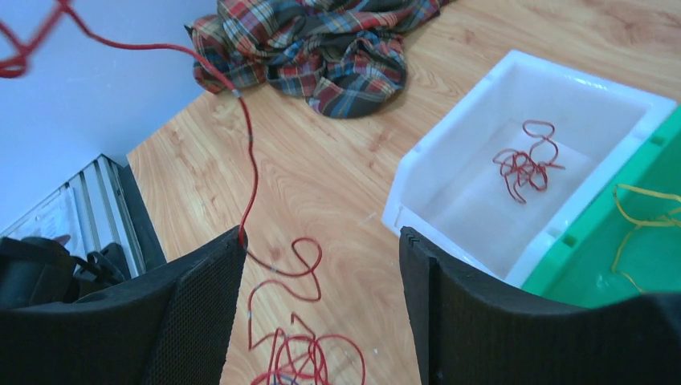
Q1. So is the white bin near <450, 200> left of the fingers, or right of them?
A. left
B. right
A1. B. right

Q2. How far is the plaid cloth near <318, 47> from the end of the gripper fingers?
A. 34.8 cm
B. 23.2 cm
C. 52.3 cm
D. 78.6 cm
A2. A. 34.8 cm

Q3. How far forward is the green plastic bin near <654, 268>, measured from the fingertips along where the gripper points?
A. 7.8 cm
B. 3.7 cm
A3. B. 3.7 cm

Q4. Is the green plastic bin near <654, 268> on the gripper's right or left side?
A. left
B. right
A4. B. right

Q5. How much more must the gripper move forward for its fingers to be level with the white bin near <450, 200>?
A. 69.1 cm
B. 22.0 cm
C. 39.0 cm
D. 12.4 cm
A5. D. 12.4 cm

